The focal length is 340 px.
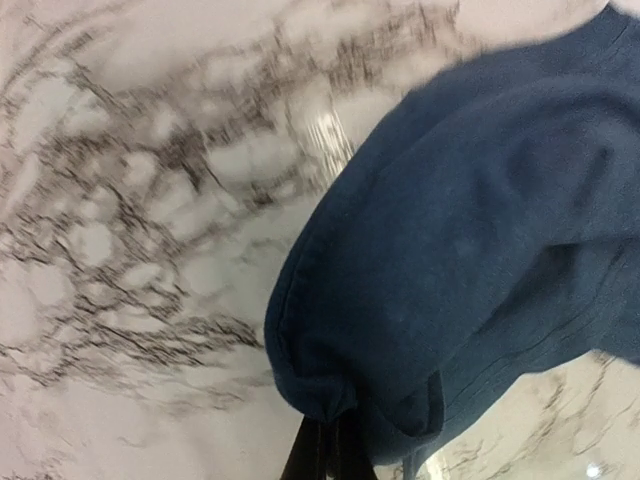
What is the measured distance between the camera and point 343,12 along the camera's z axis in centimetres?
14.0

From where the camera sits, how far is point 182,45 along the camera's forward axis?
0.140 metres

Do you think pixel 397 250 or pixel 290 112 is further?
pixel 290 112

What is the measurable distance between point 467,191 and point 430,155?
0.020 metres

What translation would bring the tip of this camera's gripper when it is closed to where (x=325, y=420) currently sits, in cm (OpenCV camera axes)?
(-0.1, -0.6, -0.9)

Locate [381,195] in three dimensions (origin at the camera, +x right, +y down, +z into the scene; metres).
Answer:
(0.020, -0.019, 0.121)

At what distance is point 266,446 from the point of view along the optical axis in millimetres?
141

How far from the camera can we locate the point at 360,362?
113 mm

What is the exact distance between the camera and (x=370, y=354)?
0.114 m

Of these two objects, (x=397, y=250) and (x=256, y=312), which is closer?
(x=397, y=250)

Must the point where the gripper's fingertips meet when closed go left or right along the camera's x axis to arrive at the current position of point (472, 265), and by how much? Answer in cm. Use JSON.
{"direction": "right", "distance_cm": 5.3}

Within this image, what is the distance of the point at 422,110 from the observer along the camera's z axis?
0.135 metres

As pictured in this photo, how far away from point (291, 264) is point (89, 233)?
0.346 feet

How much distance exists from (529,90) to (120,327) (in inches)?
9.03

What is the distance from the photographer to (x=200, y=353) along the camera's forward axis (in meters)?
0.141

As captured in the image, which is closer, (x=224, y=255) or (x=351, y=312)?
(x=351, y=312)

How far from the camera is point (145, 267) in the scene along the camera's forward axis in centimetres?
14.1

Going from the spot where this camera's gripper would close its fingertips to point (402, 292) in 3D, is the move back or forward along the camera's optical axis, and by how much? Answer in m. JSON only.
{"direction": "forward", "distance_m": 0.023}

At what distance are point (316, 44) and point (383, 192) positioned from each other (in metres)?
0.082

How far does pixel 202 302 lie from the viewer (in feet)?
0.461

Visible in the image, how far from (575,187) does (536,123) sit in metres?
0.035

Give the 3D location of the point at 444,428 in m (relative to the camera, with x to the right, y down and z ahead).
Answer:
(0.055, 0.085, 0.136)

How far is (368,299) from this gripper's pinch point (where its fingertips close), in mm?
44

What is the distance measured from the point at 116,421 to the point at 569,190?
255mm

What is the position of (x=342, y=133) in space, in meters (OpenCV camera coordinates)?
(0.007, -0.049, 0.140)
